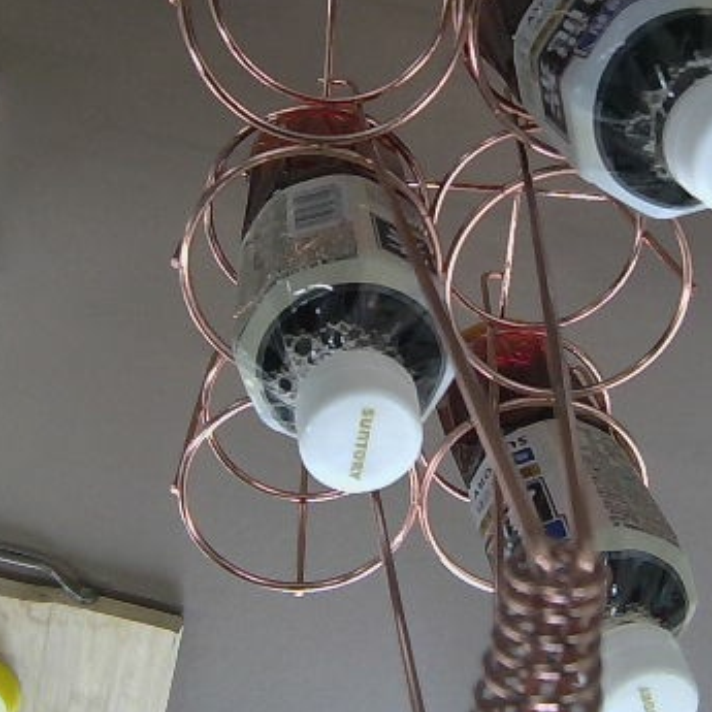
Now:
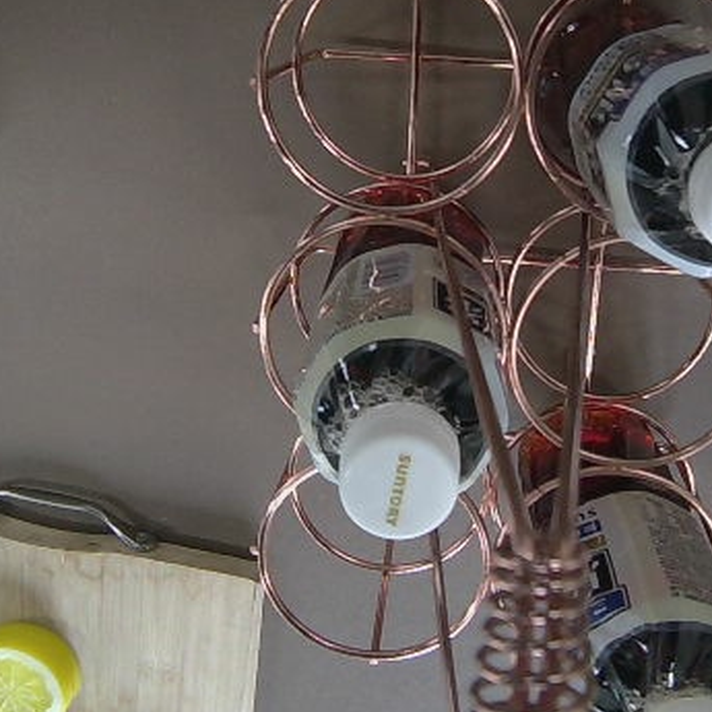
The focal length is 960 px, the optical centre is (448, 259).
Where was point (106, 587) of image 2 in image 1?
[51, 630]
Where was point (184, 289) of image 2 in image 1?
[141, 406]
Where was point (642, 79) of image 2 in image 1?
moved
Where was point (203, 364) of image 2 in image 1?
[150, 463]
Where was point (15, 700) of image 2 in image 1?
out of view
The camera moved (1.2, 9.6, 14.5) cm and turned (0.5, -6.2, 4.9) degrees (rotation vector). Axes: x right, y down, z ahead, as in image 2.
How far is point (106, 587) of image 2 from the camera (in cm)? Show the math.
In image 1: (51, 630)
Lens distortion: small
With the camera's turn undone = (51, 630) rotated by (-0.5, 6.2, -4.9) degrees = (198, 653)
Disparity in x = 198 − 106 = 92 px
Pixels from centre = 198 − 448 = -250 px
Depth = (focal length × move right − pixels from centre × move ahead) / disparity = (960 × 1.2 − (-250) × 14.5) / 92 = (1152 − (-3625)) / 92 = 4777 / 92 = 51.9 cm
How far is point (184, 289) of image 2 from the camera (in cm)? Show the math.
In image 1: (141, 406)
Lens distortion: small
With the camera's turn undone = (141, 406) rotated by (-0.5, 6.2, -4.9) degrees = (265, 431)
Disparity in y = 431 − 289 = 142 px
Pixels from centre = 431 − 259 = 172 px
Depth = (focal length × move down − pixels from centre × move ahead) / disparity = (960 × 9.6 − 172 × 14.5) / 142 = (9216 − 2494) / 142 = 6722 / 142 = 47.3 cm
